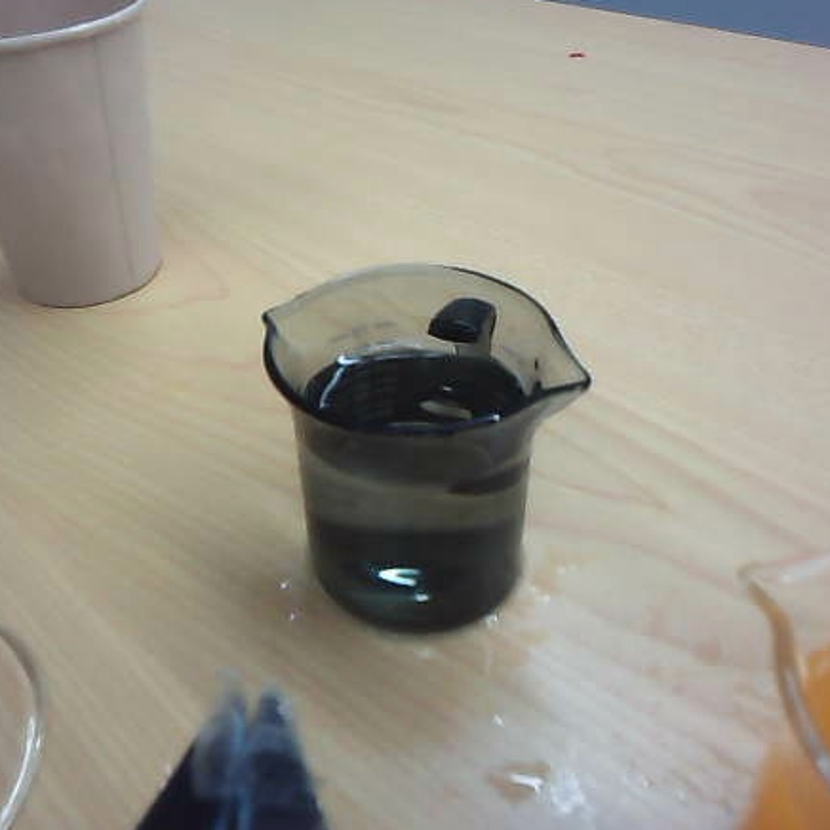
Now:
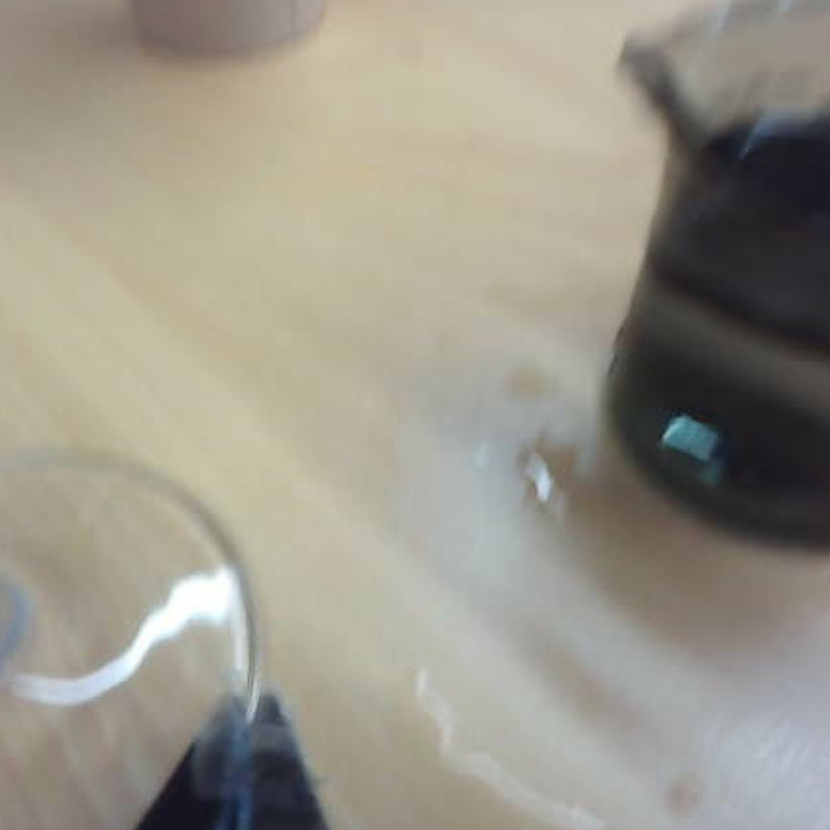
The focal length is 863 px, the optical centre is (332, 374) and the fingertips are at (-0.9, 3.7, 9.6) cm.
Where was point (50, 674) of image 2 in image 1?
out of view
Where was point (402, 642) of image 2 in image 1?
[167, 740]
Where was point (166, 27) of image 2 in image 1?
[34, 285]
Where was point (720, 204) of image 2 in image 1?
[322, 426]
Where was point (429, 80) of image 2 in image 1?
[231, 315]
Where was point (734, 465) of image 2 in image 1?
[389, 590]
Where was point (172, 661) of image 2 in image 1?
out of view
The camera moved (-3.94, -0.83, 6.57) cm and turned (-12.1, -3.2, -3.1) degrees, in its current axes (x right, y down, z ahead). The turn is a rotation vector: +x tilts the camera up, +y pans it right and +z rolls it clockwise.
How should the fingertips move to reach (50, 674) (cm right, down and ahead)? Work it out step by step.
Match in image 1: out of view, so can't triangulate
Depth ≈ 11.8 cm
Right of the camera = (x - centre x) × depth / focal length = (50 - 332) × 11.8 / 863 = -3.9 cm
Down from the camera = (y - centre y) × depth / focal length = (674 - 374) × 11.8 / 863 = 4.1 cm
Offset = (right, down, depth) - fingertips = (-3.9, 4.1, 11.8) - (-0.9, 3.7, 9.6) = (-3.0, 0.4, 2.2) cm
If I closed now, would that point be between the fingertips? no
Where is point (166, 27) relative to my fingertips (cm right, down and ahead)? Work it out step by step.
Match in image 1: (34, 285)
Lens distortion: small
Without the rotation = (34, 285) rotated by (12.1, 3.2, 3.1) degrees = (85, 82)
Shift in x = 85 - 166 = -81 px
Pixels from centre = 85 - 332 = -247 px
Depth = (focal length × move right - pixels from centre × move ahead) / shift = (863 × (-3.94) - (-247) × 6.57) / (-81) = (-3400.22 - (-1622.79)) / (-81) = -1777.43 / (-81) = 21.9 cm
Right of the camera = (x - centre x) × depth / focal length = (166 - 332) × 21.9 / 863 = -4.2 cm
Down from the camera = (y - centre y) × depth / focal length = (27 - 374) × 21.9 / 863 = -8.8 cm
Offset = (right, down, depth) - fingertips = (-4.2, -8.8, 21.9) - (-0.9, 3.7, 9.6) = (-3.3, -12.5, 12.3) cm
If I closed now, would that point be between the fingertips? no
